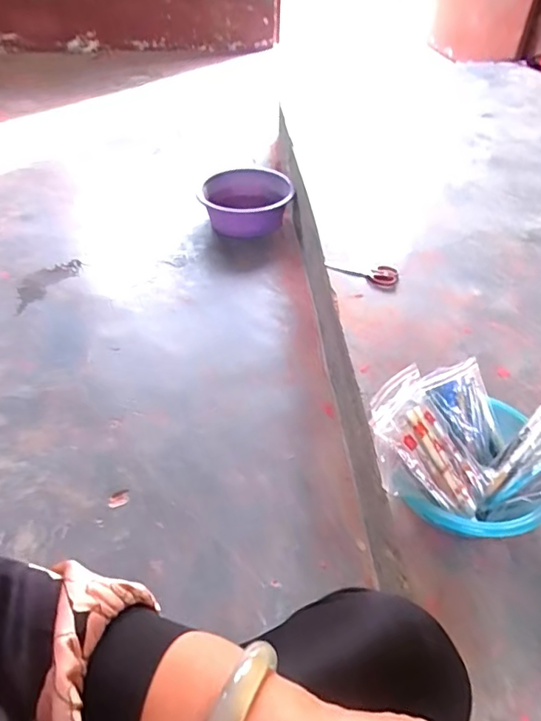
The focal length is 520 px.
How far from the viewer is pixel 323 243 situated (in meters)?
1.148

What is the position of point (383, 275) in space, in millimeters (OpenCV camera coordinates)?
(230, -174, 1065)

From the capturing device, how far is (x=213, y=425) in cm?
104.4

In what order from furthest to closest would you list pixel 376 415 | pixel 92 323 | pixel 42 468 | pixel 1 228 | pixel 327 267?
pixel 1 228 → pixel 92 323 → pixel 327 267 → pixel 42 468 → pixel 376 415

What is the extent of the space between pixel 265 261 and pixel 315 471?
65.6 centimetres

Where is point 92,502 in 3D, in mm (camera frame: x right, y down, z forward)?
(-319, 254, 933)

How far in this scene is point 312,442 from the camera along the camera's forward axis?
1014 millimetres

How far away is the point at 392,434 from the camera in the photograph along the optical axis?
0.651 metres

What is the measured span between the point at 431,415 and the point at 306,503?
353 millimetres

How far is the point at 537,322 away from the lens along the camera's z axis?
1003mm

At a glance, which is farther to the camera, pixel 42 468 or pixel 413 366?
pixel 42 468

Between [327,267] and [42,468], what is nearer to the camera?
[42,468]

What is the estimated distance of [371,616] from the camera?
402 millimetres

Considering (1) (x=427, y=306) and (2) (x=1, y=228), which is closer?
(1) (x=427, y=306)

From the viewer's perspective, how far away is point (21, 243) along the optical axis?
66.06 inches

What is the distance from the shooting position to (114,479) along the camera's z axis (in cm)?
96.3

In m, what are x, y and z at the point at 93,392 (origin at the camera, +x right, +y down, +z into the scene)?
(-0.371, 0.067, 1.095)

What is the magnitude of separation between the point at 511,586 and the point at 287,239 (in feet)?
3.402

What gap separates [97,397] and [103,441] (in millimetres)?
100

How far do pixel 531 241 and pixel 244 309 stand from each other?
68.3 cm

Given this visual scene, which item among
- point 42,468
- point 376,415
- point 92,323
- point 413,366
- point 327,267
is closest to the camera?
point 376,415

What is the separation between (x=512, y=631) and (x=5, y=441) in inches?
36.35

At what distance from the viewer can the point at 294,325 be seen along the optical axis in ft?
4.102
